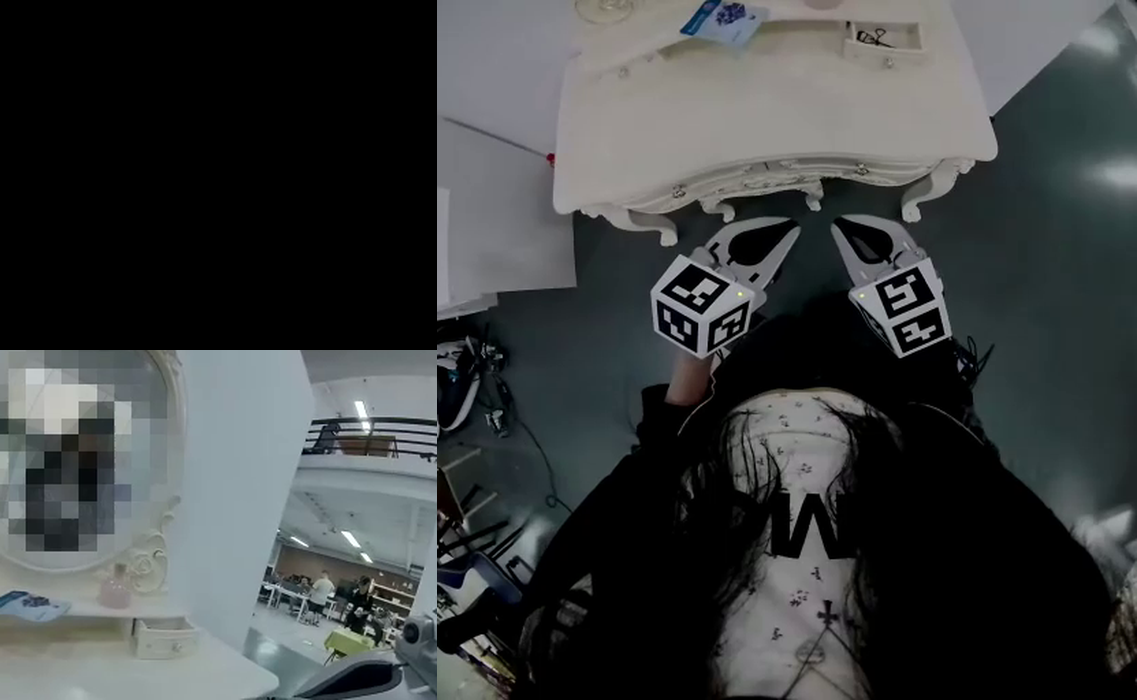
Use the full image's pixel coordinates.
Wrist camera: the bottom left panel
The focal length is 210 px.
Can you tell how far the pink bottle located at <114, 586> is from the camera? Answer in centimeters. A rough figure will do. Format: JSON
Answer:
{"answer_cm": 51}
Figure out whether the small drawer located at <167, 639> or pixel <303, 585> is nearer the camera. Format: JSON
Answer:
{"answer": "small drawer located at <167, 639>"}
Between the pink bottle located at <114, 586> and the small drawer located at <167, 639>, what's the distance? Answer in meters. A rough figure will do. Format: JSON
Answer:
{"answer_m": 0.18}
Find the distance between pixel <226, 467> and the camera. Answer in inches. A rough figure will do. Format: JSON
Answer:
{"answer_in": 32}
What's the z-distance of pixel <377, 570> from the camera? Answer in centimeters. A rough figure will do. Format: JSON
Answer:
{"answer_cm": 423}
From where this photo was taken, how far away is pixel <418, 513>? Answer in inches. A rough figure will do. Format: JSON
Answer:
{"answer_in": 90}
